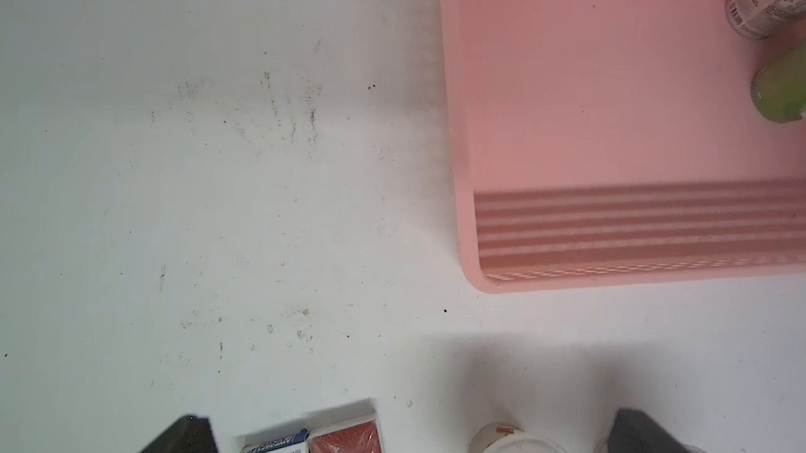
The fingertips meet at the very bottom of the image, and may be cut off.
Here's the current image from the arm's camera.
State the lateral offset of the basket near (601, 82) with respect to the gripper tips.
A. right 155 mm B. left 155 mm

A

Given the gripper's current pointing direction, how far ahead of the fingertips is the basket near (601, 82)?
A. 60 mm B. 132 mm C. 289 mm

C

